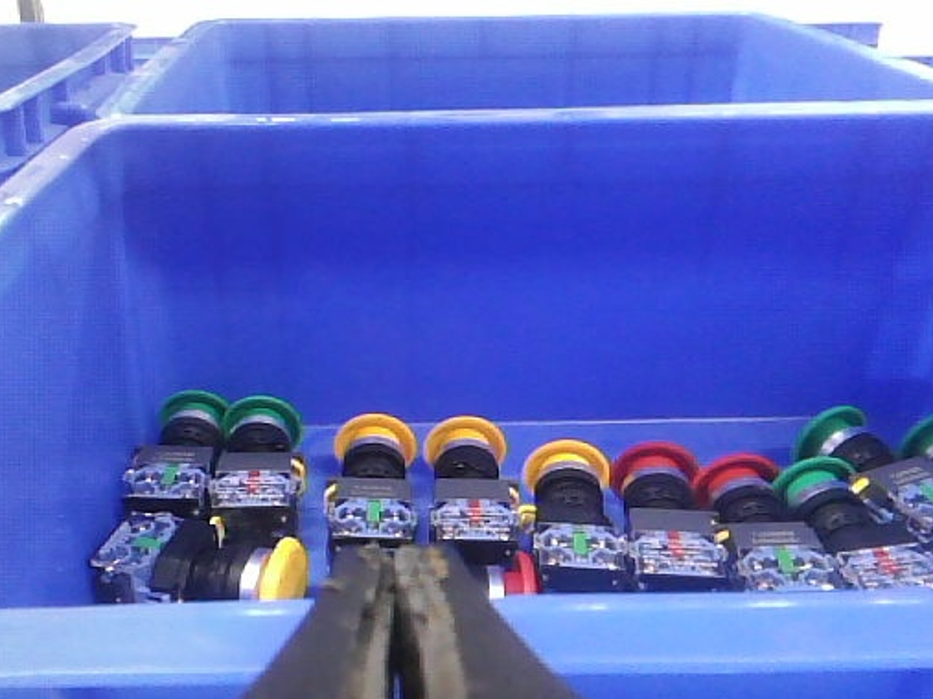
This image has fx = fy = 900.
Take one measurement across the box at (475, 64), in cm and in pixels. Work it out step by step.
True size ≈ 41.4 cm
Edge pixels: (144, 68), (893, 61)
Apparent size = √((893 − 144)² + (68 − 61)²) = 749 px
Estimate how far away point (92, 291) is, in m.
0.37
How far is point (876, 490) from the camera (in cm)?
38.0
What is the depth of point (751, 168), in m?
0.41
